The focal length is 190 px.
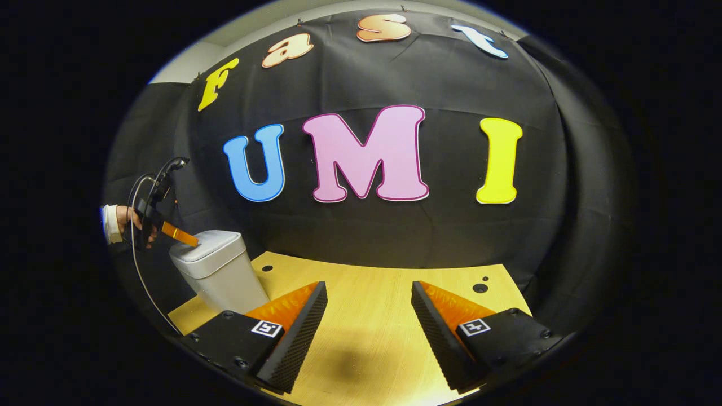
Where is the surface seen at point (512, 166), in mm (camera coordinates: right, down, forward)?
(423, -135, 359)

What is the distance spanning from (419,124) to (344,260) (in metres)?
0.579

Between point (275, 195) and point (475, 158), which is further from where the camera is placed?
point (275, 195)

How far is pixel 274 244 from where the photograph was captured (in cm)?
71.7

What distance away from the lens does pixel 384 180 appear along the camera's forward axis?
0.468m

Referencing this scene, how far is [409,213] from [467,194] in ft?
0.596

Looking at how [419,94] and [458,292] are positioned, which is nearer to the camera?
[419,94]

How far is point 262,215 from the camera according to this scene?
64.5cm

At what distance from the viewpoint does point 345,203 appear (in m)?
0.533

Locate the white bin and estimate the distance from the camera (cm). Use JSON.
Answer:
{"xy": [223, 276], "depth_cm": 30.8}

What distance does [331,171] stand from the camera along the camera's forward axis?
49.1cm

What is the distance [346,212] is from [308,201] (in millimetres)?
135

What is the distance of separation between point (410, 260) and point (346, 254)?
0.238 metres

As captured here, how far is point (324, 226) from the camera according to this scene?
596 mm

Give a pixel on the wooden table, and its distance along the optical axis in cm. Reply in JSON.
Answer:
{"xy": [372, 332], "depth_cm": 36.3}

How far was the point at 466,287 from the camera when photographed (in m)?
0.474

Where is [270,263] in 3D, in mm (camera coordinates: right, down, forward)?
(-427, 285, 703)

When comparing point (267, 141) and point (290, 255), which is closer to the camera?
point (267, 141)

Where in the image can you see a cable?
(134, 247)

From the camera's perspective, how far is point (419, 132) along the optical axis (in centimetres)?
39.1
